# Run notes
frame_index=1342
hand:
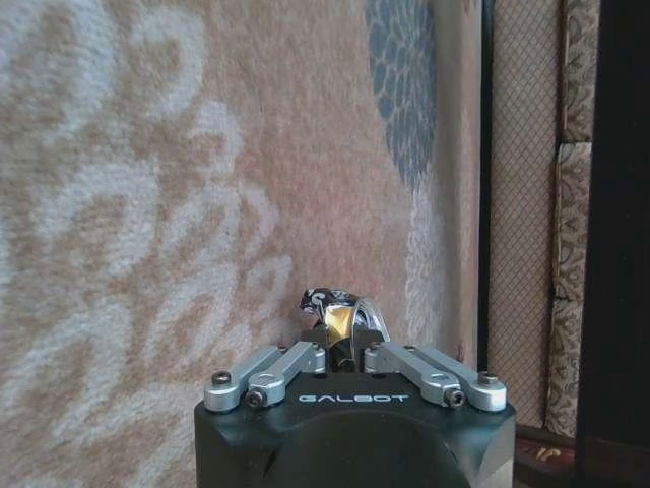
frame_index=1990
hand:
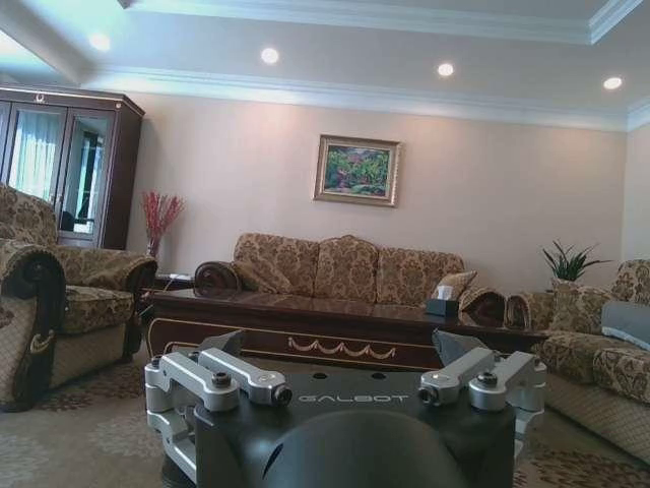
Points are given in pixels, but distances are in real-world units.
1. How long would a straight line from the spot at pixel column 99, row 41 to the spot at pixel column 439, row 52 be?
2.99 metres
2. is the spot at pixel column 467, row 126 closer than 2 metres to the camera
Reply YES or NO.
NO
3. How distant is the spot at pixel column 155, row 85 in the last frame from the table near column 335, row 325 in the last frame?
3.51 metres
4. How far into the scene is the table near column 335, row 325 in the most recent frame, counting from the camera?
1.68 metres
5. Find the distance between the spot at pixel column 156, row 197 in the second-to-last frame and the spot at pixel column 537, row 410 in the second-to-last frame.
1.77 metres
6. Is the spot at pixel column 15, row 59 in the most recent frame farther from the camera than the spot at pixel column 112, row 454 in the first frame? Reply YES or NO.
YES
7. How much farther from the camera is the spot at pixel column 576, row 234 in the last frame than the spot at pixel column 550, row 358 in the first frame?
2.28 metres
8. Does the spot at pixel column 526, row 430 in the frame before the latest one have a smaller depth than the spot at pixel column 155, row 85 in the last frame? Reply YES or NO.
YES
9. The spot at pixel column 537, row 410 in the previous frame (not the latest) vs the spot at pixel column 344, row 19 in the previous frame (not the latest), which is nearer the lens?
the spot at pixel column 344, row 19 in the previous frame (not the latest)
